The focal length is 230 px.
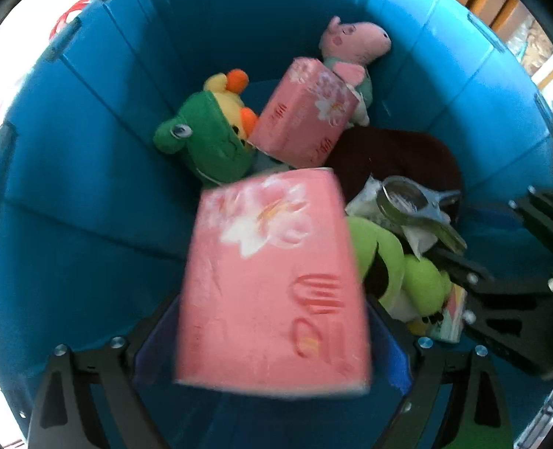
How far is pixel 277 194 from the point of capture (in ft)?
0.342

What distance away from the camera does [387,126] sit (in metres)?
0.318

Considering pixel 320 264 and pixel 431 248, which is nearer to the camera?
pixel 320 264

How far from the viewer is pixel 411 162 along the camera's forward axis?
0.234 metres

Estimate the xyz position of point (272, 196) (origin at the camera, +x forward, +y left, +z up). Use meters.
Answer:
(0.104, 0.002, 0.013)

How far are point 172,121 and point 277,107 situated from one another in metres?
0.106

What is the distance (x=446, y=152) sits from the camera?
0.203 metres

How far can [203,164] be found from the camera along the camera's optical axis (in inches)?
8.81

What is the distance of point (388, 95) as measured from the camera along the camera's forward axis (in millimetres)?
288

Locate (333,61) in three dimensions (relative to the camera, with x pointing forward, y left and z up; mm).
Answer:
(288, -94, 261)

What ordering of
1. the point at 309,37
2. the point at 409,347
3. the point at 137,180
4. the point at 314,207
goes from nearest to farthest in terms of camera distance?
the point at 409,347 < the point at 314,207 < the point at 137,180 < the point at 309,37

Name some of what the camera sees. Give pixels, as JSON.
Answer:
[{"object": "pink tissue pack", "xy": [270, 278]}, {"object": "blue bin", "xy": [85, 167]}]

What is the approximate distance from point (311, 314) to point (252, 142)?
7.72 inches

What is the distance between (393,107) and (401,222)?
8.53 inches

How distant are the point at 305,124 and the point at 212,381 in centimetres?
22.7

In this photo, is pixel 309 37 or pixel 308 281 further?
pixel 309 37

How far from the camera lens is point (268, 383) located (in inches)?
2.64

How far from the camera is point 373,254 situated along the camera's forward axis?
0.150m
